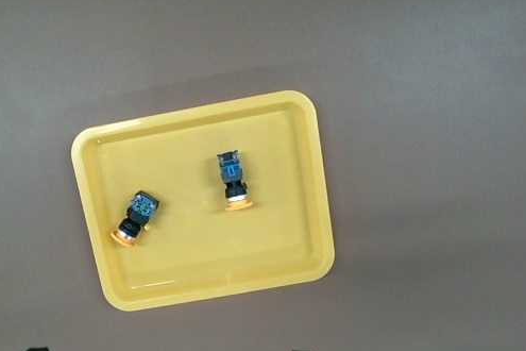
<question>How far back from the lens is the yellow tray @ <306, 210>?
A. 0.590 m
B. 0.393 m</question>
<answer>A</answer>
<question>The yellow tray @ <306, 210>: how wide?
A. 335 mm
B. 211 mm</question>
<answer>A</answer>
